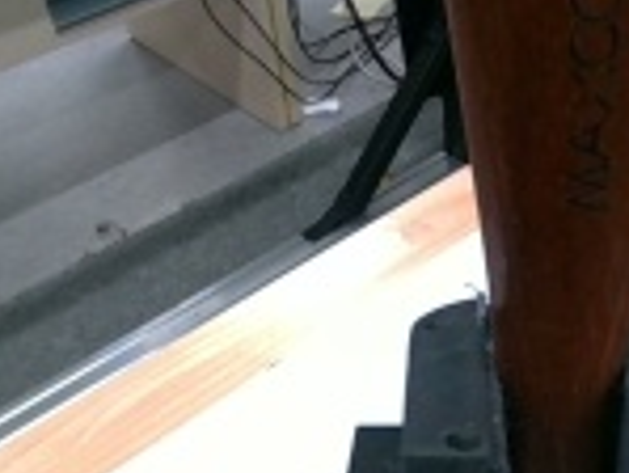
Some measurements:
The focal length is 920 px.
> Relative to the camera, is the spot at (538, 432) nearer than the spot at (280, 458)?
Yes
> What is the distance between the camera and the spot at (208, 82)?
Roughly 2.06 meters
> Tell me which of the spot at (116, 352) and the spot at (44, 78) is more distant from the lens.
The spot at (44, 78)
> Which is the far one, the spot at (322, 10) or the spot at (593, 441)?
The spot at (322, 10)
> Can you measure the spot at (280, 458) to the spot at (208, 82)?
Roughly 1.65 meters
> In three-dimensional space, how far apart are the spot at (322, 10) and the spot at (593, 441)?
Roughly 1.98 meters
